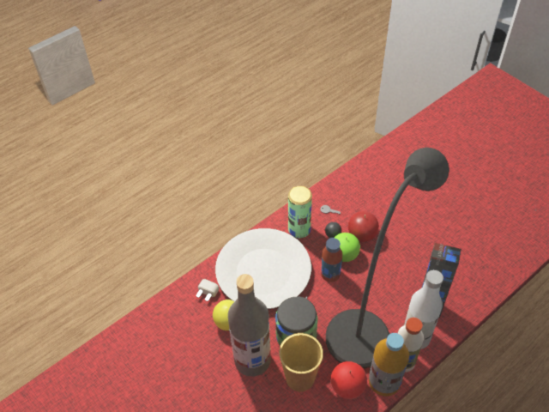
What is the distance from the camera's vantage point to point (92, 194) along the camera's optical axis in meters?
2.643

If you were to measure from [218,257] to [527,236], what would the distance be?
72.2 cm

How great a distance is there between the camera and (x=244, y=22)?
130.36 inches

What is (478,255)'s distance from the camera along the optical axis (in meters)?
1.541

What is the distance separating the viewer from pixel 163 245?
8.153 feet

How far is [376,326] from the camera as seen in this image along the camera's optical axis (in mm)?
1413

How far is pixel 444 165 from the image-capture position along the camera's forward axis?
4.085ft

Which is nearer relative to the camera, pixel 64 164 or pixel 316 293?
pixel 316 293

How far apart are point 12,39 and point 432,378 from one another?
2494 millimetres

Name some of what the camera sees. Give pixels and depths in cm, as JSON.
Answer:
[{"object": "plug", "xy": [208, 289], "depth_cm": 146.9}]

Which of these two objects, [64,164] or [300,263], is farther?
[64,164]

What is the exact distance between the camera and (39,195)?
2645 mm

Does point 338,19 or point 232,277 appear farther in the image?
point 338,19

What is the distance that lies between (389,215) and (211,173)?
1622mm

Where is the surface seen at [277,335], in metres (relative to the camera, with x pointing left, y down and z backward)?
(-0.006, 0.265, -1.381)

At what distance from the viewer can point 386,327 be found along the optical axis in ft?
4.638

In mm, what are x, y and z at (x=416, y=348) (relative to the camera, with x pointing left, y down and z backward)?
(-272, 274, -1290)

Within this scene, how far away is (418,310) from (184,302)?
0.508 meters
